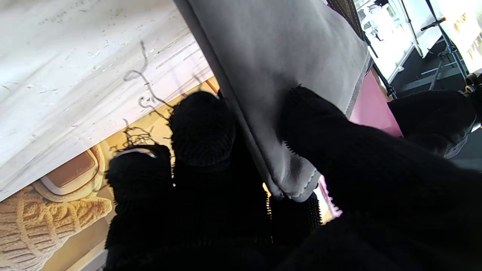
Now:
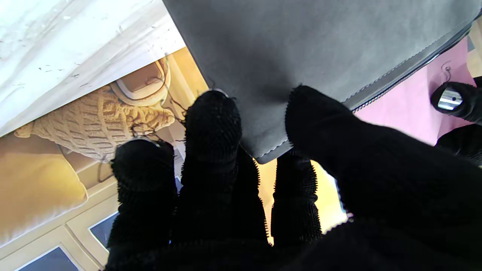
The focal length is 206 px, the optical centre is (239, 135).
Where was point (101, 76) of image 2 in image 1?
[20, 178]
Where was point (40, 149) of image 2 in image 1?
out of view
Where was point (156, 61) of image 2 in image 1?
[88, 150]
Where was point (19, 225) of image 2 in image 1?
out of view
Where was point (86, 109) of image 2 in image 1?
[1, 219]
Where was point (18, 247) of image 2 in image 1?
out of view
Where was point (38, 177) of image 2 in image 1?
out of view
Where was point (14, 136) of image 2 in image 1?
out of view
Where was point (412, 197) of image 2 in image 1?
on the gripper
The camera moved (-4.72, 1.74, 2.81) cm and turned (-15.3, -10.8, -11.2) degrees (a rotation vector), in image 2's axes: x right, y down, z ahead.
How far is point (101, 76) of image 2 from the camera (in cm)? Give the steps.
Same point in image 1: (20, 178)
Lens distortion: too large to triangulate
Estimated depth ≈ 39.3 cm
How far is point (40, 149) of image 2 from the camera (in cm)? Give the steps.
Same point in image 1: out of view, so can't triangulate
Estimated depth ≈ 43.8 cm
